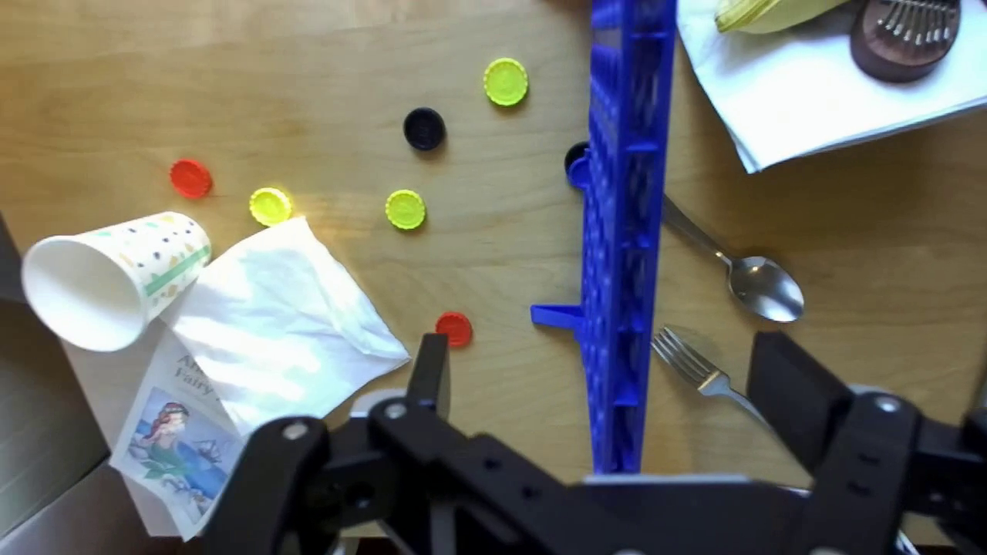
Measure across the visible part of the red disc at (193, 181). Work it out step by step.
True size ≈ 3.5 cm
Edges: (175, 163), (205, 193)
Size in pixels = √((205 - 175)² + (193 - 163)²) = 42 px
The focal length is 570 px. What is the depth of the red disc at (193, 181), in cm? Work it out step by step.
Depth = focal length × true size / size in pixels = 570 × 3.5 / 42 = 47.5 cm
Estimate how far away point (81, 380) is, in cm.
58.2
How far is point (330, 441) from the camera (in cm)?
10.9
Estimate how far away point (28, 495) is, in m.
1.010
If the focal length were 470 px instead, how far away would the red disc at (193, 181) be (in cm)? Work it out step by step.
Depth = focal length × true size / size in pixels = 470 × 3.5 / 42 = 39.2 cm
